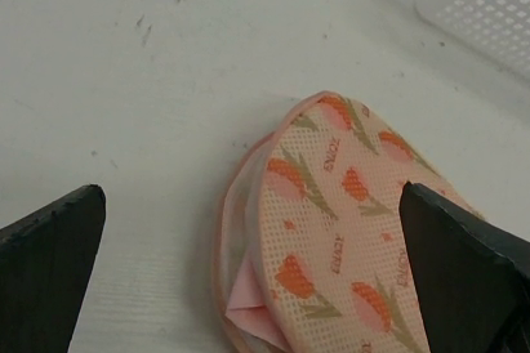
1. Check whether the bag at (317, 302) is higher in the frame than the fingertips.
No.
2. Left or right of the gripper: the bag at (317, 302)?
Going by the photo, right.
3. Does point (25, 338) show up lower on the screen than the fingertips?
Yes.
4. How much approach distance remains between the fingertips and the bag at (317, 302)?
Roughly 0.7 inches.
